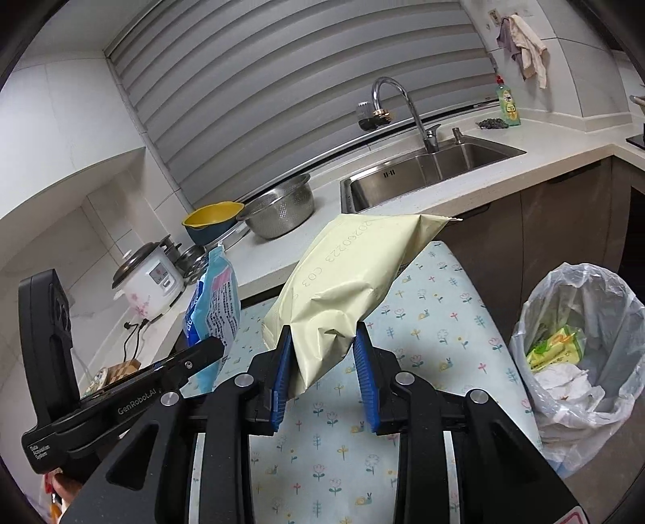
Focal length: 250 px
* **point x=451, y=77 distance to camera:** 74 cm.
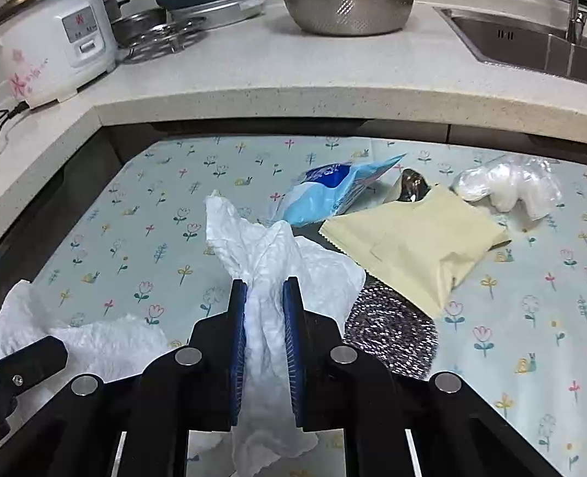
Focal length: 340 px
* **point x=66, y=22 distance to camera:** 38 cm.
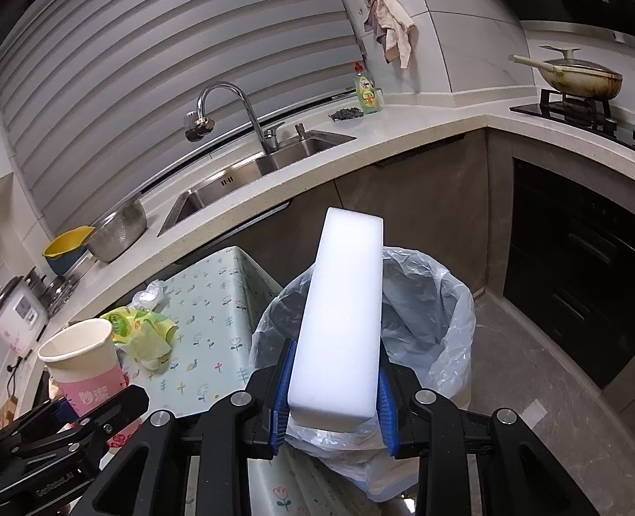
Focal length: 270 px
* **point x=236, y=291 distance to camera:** 42 cm.
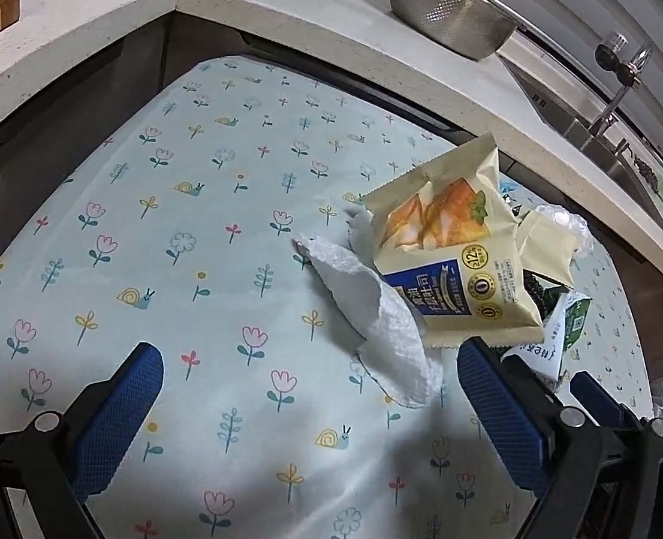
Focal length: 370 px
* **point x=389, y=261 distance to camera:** 22 cm.
